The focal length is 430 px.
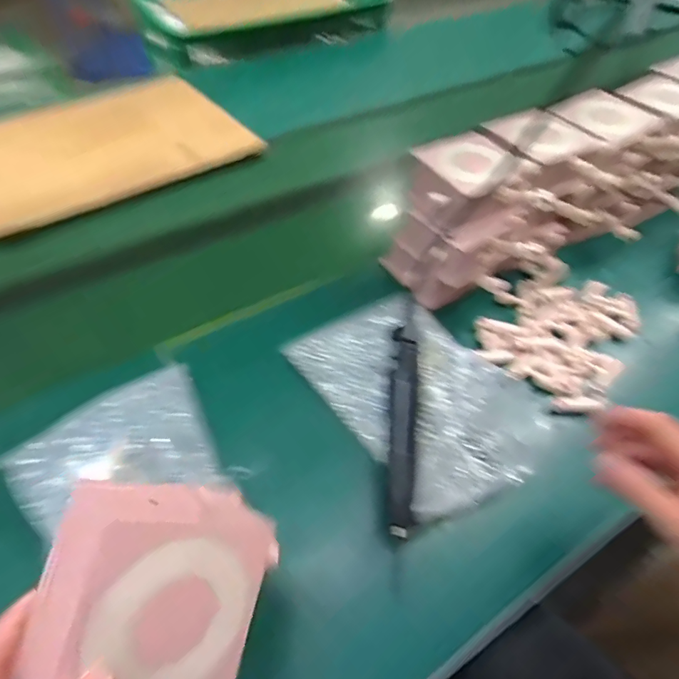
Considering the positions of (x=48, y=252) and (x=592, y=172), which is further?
(x=48, y=252)

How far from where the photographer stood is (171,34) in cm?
112.0

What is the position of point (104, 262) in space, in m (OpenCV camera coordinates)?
(-0.461, -0.150, 0.847)

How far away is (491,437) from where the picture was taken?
0.467m

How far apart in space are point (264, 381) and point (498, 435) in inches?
10.54

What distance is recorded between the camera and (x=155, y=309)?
90.9cm

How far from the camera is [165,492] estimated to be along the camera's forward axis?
0.268 meters

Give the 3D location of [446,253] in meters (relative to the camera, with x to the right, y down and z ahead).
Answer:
(0.126, -0.101, 0.506)

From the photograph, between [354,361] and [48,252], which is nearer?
[354,361]

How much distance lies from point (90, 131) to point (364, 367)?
2.313 feet

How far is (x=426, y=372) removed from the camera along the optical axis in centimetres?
47.9

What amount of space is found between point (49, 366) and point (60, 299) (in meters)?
0.126

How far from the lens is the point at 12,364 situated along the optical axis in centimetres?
75.1

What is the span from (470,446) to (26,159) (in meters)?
0.865

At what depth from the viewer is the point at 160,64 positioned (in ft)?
4.352

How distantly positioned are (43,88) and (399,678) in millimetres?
2435

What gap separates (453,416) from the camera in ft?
1.526

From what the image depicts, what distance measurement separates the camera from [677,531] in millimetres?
306

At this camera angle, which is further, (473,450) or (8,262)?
(8,262)

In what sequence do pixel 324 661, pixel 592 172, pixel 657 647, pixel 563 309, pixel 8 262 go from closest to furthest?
pixel 324 661 → pixel 592 172 → pixel 563 309 → pixel 657 647 → pixel 8 262

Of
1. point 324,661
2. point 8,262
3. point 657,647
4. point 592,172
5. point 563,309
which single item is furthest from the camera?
point 8,262

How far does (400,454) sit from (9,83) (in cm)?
228.1

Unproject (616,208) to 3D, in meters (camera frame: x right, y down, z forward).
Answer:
(0.397, -0.187, 0.618)
